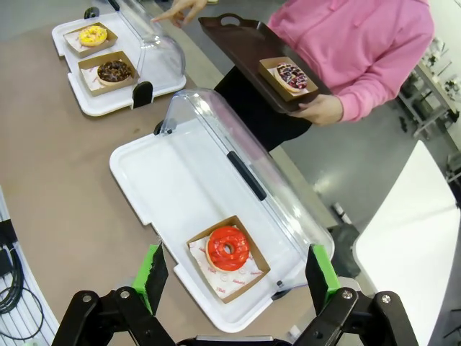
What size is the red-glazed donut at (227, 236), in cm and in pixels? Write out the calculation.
Actual size ≈ 9.2 cm
Edge pixels: (227, 226), (227, 271)
Size in pixels = 271 - 226 = 45 px
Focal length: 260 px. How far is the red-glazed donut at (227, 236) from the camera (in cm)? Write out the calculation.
Depth = focal length · actual size / size in pixels = 260 · 9.2 / 45 = 53.2 cm
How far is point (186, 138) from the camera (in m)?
0.637
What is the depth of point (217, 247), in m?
0.508
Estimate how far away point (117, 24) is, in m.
0.745
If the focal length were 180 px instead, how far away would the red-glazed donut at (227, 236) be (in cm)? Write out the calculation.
Depth = focal length · actual size / size in pixels = 180 · 9.2 / 45 = 36.8 cm
